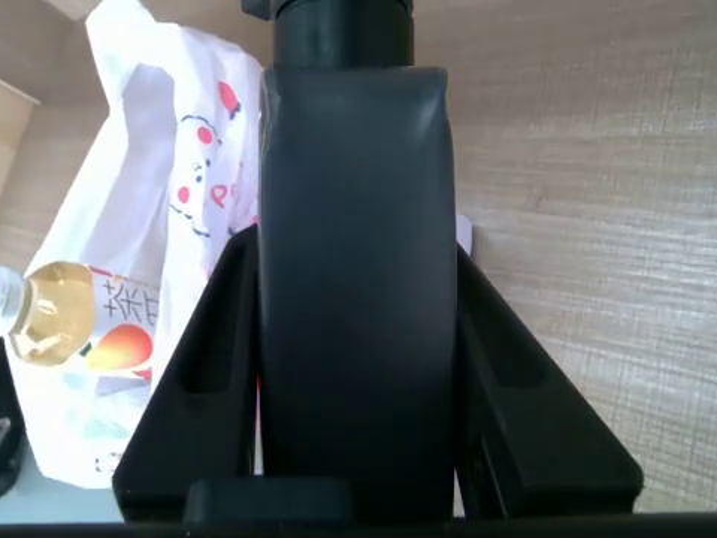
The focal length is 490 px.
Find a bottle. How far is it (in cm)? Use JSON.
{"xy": [73, 314], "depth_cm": 29.7}
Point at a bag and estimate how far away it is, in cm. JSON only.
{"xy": [123, 209], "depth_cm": 44.7}
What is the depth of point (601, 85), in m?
0.288
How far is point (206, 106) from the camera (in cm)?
33.0
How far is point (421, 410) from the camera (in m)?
0.087
